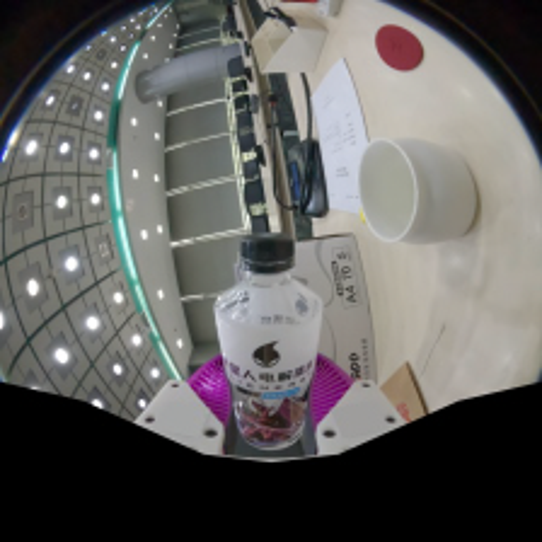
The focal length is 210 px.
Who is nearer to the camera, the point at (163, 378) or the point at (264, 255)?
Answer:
the point at (264, 255)
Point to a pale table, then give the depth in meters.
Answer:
(427, 291), 0.2 metres
